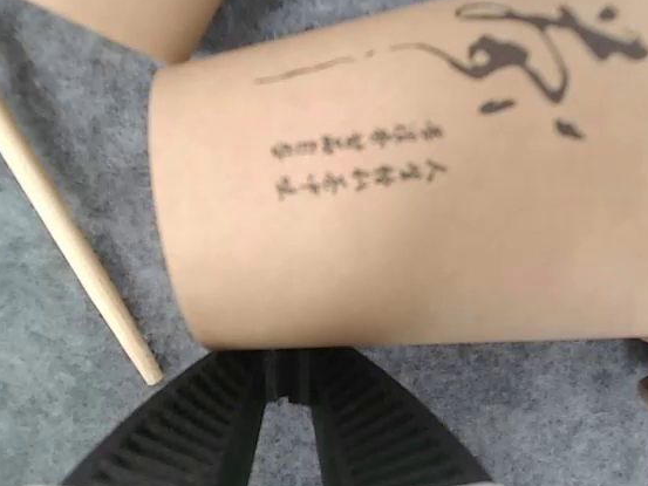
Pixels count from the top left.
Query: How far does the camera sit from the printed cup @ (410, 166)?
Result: Approximately 0.078 meters.
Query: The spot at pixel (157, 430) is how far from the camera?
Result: Approximately 0.088 meters.
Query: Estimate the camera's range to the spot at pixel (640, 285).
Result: Approximately 0.077 meters.
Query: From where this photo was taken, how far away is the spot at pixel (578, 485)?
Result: Approximately 0.154 meters.
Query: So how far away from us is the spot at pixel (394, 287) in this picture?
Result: Approximately 0.085 meters.
